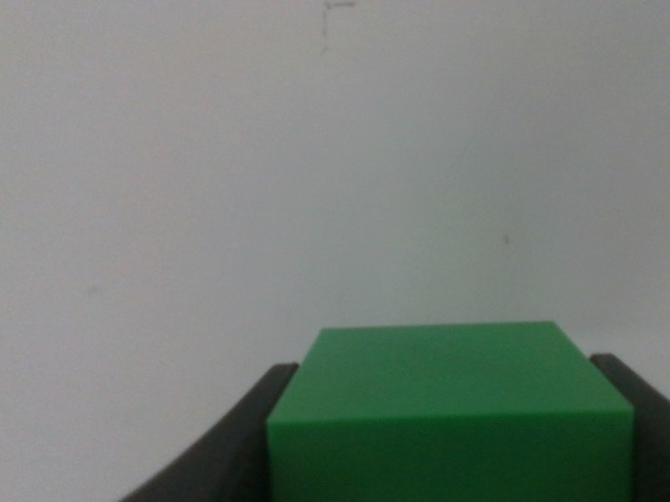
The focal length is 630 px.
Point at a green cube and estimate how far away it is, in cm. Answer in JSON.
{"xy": [466, 412], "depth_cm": 9.6}
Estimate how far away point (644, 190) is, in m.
0.173
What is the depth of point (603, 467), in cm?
9.5
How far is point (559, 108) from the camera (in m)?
0.171
